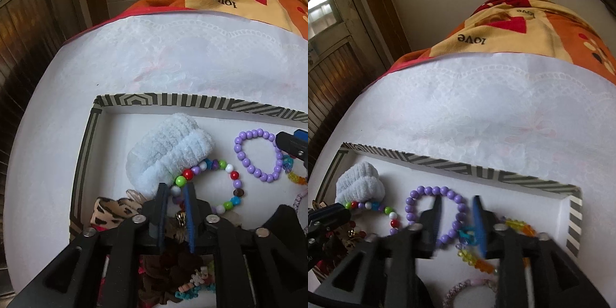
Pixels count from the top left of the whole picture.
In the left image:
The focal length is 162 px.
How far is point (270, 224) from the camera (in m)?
0.120
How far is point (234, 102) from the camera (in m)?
0.163
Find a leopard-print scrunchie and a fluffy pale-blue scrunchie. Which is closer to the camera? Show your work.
Leopard-print scrunchie: at (113, 209), depth ≈ 9.7 cm
Fluffy pale-blue scrunchie: at (171, 151), depth ≈ 12.9 cm
Depths: 9.7 < 12.9
Answer: leopard-print scrunchie
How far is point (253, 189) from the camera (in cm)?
15.9
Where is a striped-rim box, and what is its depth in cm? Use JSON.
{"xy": [166, 100], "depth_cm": 16.4}
